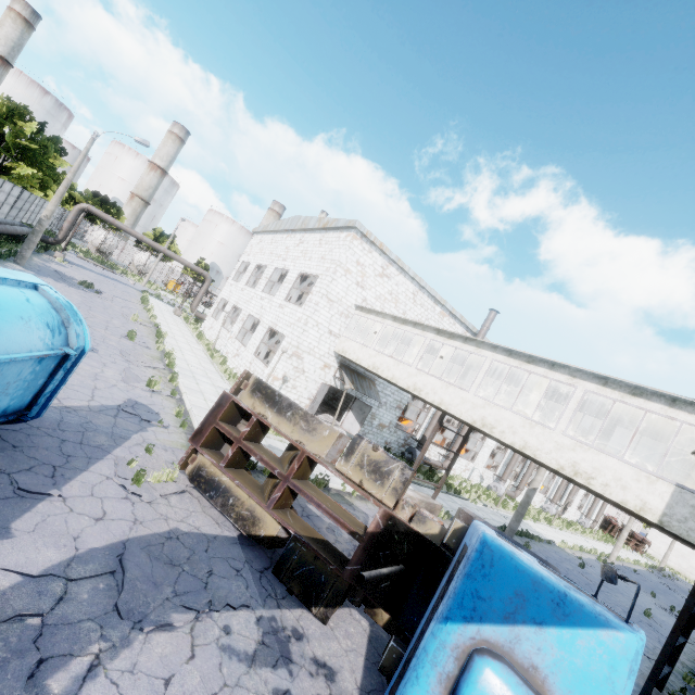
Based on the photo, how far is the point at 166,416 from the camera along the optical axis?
11062 millimetres

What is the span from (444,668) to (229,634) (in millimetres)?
3123

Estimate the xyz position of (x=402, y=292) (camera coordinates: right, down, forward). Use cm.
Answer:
(351, -351, 2227)

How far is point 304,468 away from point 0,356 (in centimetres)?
536

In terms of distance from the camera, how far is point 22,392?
234 inches

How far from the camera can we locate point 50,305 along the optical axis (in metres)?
6.28

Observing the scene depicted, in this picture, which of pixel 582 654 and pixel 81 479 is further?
pixel 81 479

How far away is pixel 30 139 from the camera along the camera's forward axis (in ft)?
105

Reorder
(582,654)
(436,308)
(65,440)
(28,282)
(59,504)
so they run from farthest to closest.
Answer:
(436,308)
(65,440)
(28,282)
(59,504)
(582,654)

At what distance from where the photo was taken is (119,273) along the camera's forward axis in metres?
44.9

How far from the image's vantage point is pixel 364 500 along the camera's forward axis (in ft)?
43.7

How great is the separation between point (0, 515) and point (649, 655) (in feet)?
69.3

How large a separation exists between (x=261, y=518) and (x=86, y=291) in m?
23.2

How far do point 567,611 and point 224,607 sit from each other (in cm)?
479

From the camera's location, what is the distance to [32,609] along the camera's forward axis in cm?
402

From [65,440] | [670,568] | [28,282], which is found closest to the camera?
[28,282]

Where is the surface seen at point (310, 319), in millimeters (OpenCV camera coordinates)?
(-2082, -1539, 19312)

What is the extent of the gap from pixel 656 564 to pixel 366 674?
7128cm

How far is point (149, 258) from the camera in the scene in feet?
172

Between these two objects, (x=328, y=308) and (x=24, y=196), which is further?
(x=24, y=196)

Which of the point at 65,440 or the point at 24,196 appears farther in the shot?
the point at 24,196

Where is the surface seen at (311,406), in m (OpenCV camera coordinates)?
(-2.12, 3.44, 20.22)

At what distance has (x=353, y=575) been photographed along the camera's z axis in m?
6.24
